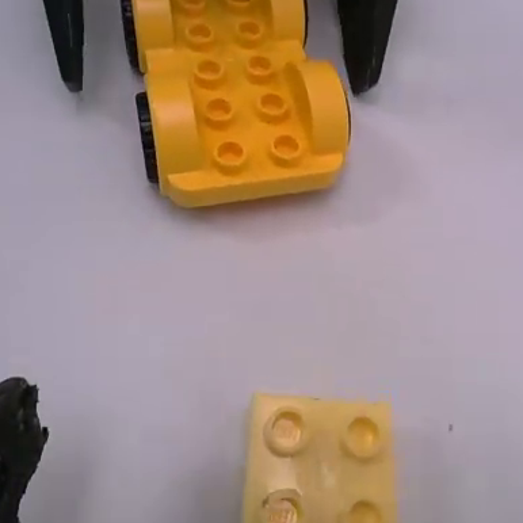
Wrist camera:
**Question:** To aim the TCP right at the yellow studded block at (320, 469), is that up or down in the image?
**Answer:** Down.

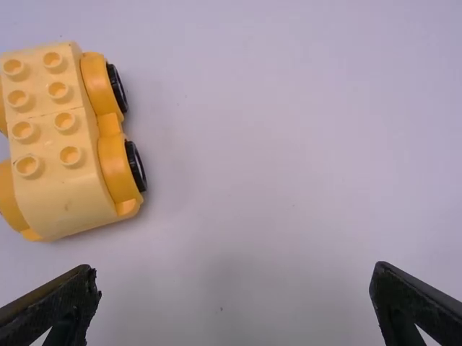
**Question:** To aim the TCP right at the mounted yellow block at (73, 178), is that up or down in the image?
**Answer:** Up.

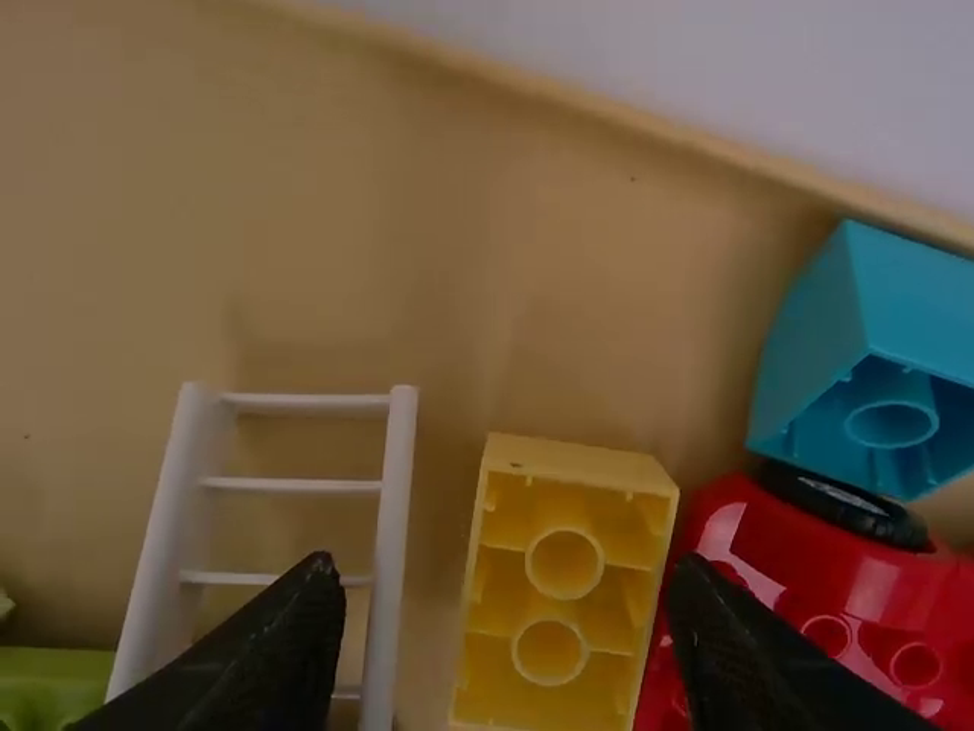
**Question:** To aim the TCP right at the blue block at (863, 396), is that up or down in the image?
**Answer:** Up.

